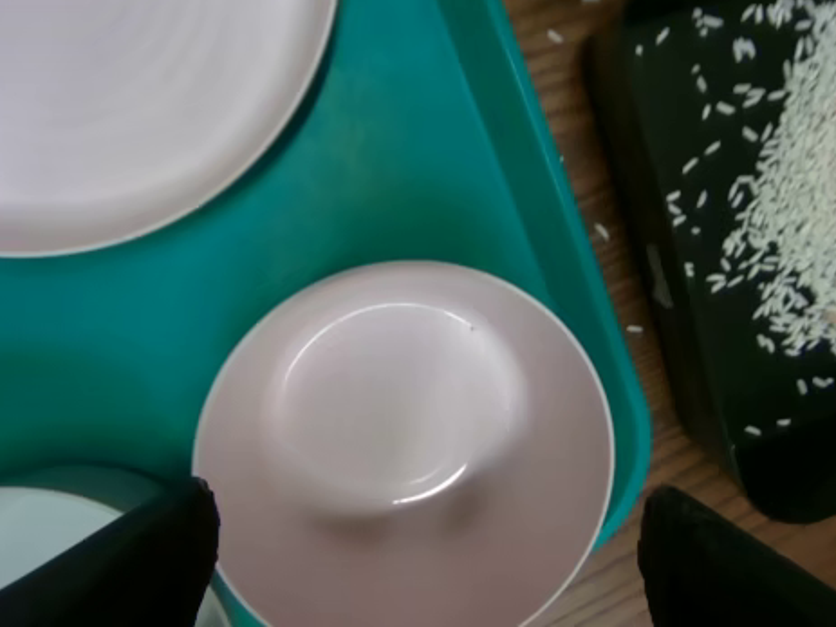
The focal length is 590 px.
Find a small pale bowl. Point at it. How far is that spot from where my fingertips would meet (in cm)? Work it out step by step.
Where the fingertips would meet: at (425, 511), depth ~ 9.5 cm
Small pale bowl: at (401, 427), depth ~ 21.1 cm
Ahead = object depth - fingertip depth = 21.1 - 9.5 = 11.6 cm
Right of the fingertips ~ -1.0 cm
Down from the fingertips ~ 1.1 cm
Total distance = sqrt(ahead**2 + right**2 + down**2) = sqrt(11.6**2 + (-1.0)**2 + 1.1**2) = 11.7 cm
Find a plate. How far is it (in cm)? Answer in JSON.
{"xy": [51, 85], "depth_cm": 18.5}
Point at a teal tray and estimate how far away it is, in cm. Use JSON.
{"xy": [33, 355], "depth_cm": 19.4}
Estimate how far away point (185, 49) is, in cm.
18.8
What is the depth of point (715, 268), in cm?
22.1
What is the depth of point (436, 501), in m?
0.213
